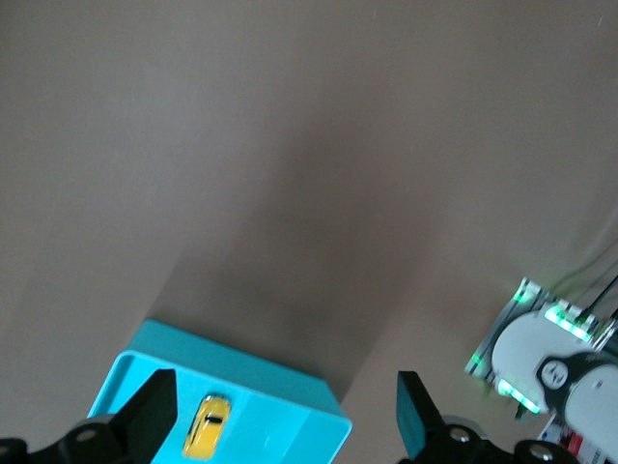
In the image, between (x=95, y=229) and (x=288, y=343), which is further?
(x=288, y=343)

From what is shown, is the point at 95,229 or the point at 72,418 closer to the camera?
the point at 95,229

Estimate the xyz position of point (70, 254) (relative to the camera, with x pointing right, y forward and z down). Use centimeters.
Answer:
(-30.7, 47.1, 2.4)

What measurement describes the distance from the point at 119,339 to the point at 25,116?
300 millimetres

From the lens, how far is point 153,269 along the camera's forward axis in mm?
499

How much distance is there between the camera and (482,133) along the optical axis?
0.556 meters

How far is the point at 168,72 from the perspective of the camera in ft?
1.456

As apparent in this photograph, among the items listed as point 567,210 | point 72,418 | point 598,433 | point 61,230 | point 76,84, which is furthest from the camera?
point 567,210

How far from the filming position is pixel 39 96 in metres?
0.421

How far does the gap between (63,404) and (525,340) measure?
71.3 centimetres

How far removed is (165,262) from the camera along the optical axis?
1.643 ft

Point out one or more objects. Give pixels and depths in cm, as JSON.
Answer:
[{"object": "yellow beetle car", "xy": [207, 425], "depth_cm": 53.9}]

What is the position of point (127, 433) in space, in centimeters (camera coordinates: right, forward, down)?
(-5.6, 11.3, 6.0)

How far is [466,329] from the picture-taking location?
64.6 cm

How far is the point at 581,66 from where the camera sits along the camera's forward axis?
1.851 feet

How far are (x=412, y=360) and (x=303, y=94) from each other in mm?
461

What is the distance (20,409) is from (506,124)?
80.3cm

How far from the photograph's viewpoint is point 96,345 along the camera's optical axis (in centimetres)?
50.9
